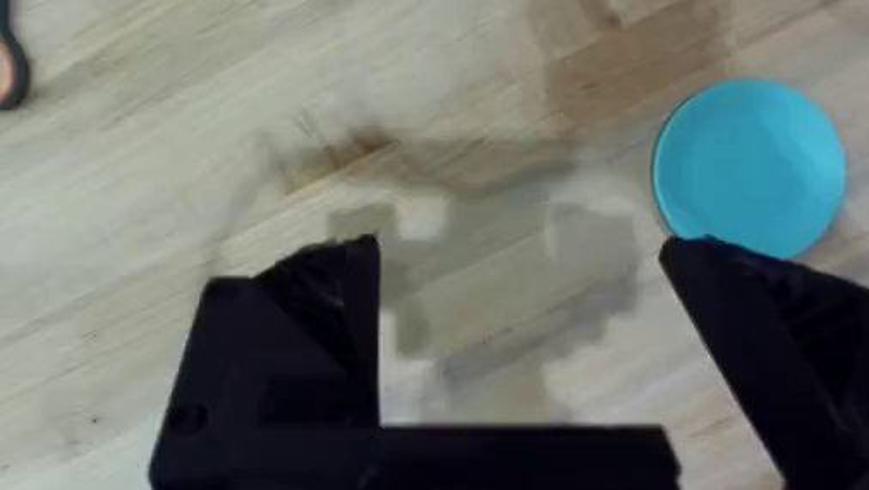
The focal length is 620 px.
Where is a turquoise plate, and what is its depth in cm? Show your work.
Position in the image: (749, 167)
Opposite edges: (655, 144), (843, 184)
Size in the image = √((843 - 655)² + (184 - 144)²) = 192 px
Physical size ≈ 11.5 cm
Depth = focal length × physical size / size in the image = 620 × 11.5 / 192 = 37.1 cm
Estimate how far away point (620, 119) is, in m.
0.394
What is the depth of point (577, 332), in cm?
39.5
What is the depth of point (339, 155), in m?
0.401
